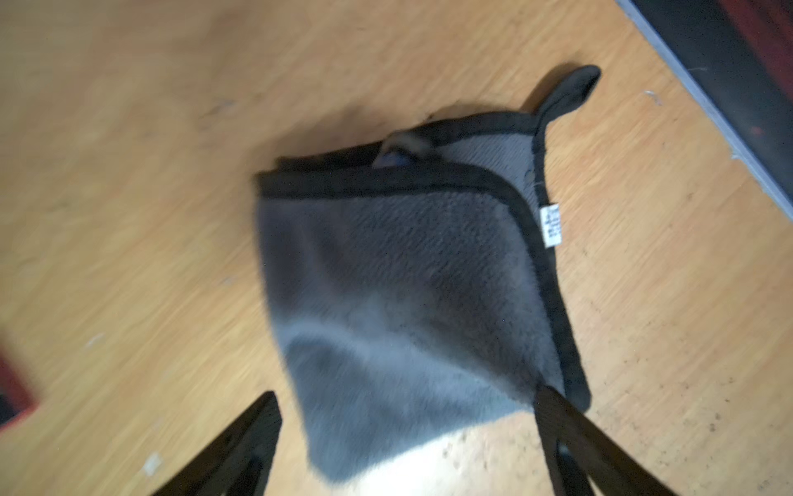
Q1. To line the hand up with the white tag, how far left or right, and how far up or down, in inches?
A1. right by 3 inches; up by 1 inch

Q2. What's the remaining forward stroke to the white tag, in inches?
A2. 3 inches

